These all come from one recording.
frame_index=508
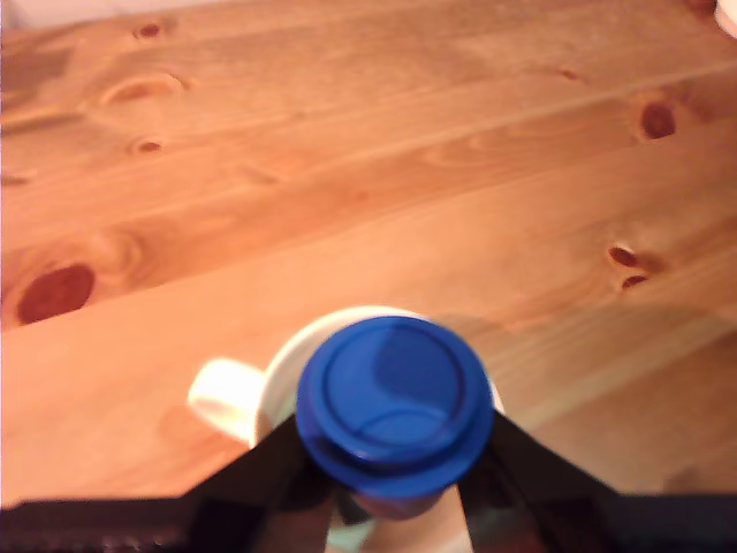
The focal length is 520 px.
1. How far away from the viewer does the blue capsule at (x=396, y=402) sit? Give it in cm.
9.1 centimetres
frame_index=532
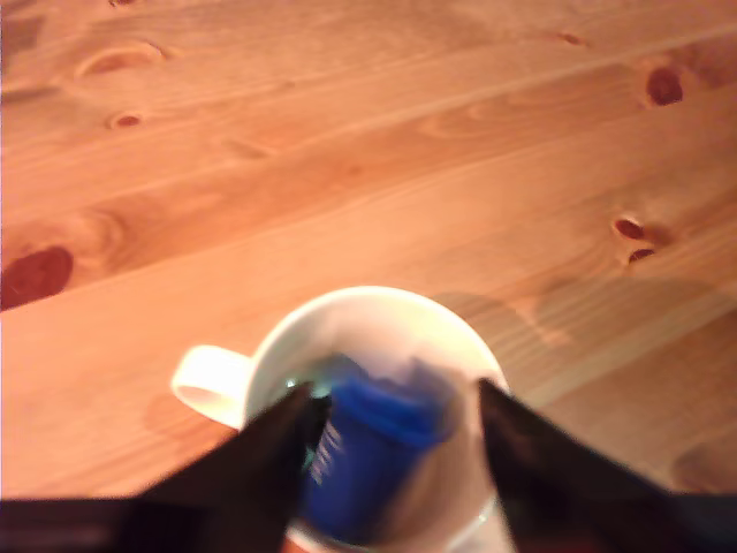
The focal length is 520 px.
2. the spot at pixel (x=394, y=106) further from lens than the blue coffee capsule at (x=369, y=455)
yes
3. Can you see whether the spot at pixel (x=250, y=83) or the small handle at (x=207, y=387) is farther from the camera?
the spot at pixel (x=250, y=83)
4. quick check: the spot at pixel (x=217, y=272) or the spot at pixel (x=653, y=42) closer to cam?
the spot at pixel (x=217, y=272)
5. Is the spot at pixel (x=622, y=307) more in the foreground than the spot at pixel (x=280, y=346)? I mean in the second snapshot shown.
no
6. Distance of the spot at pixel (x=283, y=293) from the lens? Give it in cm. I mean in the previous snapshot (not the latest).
27.5 centimetres
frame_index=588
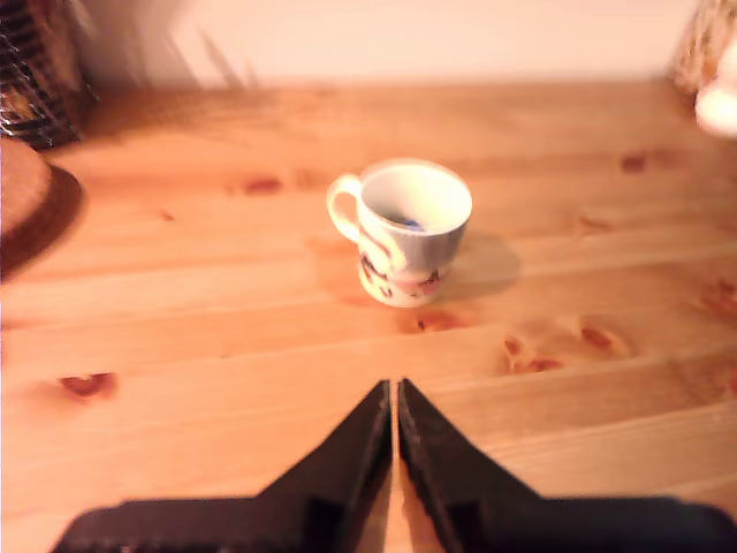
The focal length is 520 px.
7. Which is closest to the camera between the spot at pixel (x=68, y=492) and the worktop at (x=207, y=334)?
the spot at pixel (x=68, y=492)
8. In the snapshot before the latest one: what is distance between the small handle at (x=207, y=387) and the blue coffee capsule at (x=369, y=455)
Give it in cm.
5.8 centimetres
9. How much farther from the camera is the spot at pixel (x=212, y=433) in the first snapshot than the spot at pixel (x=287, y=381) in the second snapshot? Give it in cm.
5.5 centimetres
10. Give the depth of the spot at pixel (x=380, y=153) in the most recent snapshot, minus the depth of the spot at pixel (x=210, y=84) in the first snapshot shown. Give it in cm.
21.0 centimetres
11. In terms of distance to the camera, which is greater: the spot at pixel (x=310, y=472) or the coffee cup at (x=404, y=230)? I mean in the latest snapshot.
the coffee cup at (x=404, y=230)
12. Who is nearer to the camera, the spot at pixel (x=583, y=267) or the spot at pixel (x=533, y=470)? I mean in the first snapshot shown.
the spot at pixel (x=533, y=470)
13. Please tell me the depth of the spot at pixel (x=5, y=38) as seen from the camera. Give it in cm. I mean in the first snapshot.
35.0 centimetres
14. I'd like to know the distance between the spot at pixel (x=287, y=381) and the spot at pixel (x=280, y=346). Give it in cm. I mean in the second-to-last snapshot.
2.1 centimetres
